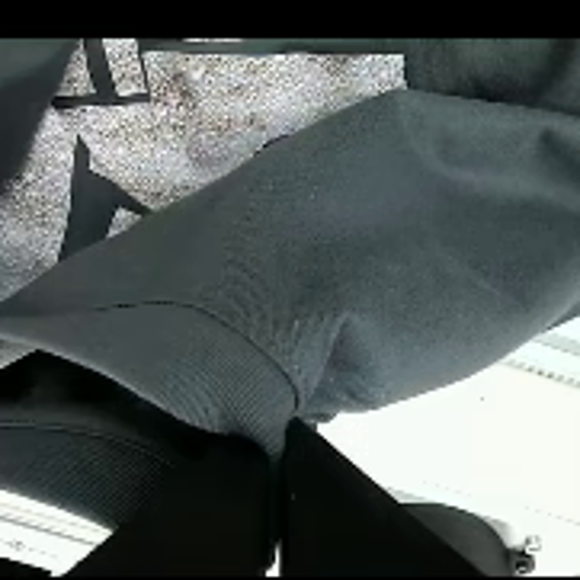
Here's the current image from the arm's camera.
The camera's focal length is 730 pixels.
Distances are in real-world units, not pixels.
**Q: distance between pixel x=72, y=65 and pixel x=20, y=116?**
3.3 centimetres

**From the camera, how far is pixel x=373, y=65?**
30.5 centimetres

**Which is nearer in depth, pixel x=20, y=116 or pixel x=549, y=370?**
Pixel x=20, y=116

